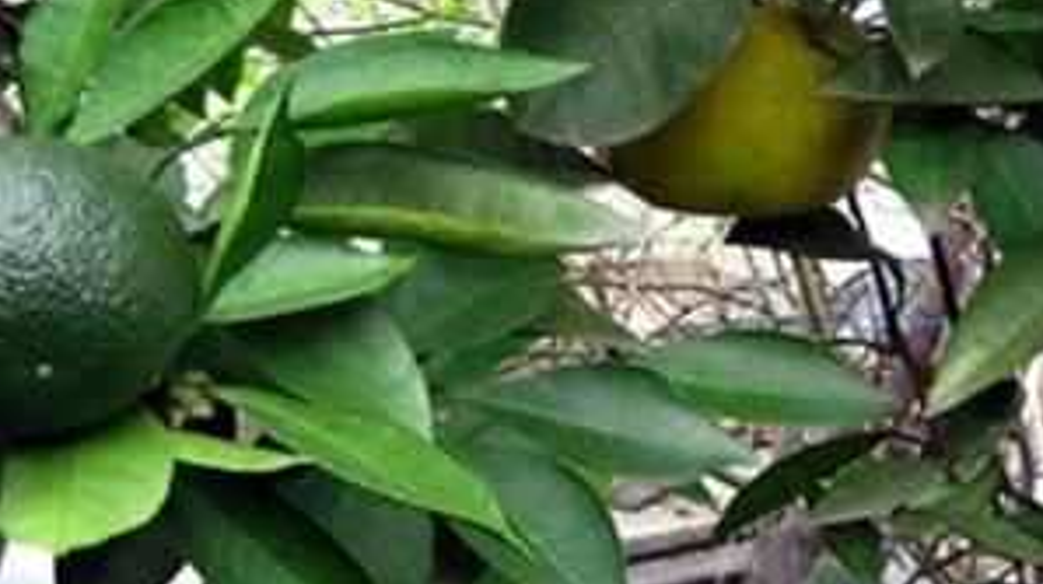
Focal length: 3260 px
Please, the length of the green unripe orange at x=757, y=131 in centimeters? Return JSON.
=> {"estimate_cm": 6.6}
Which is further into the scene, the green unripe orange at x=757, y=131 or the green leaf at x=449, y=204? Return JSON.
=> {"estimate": "green unripe orange"}
